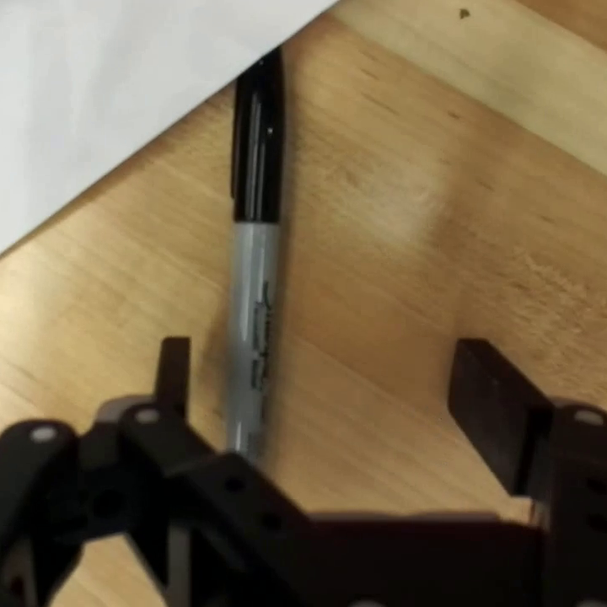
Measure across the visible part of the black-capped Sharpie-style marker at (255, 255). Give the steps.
Real size: about 1.3 cm
Endpoints: (233, 255), (281, 256)
Size in pixels = sqrt((281 - 233)^2 + (256 - 255)^2) = 48 px
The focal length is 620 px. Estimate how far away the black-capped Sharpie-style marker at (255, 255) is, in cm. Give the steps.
Distance from the camera = focal length * real size / size in pixels = 620 * 1.3 / 48 = 16.8 cm
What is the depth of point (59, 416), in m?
0.19
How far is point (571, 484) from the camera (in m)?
0.09
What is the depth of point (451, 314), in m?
0.17
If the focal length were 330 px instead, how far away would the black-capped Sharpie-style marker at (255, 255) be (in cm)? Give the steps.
Distance from the camera = focal length * real size / size in pixels = 330 * 1.3 / 48 = 8.9 cm
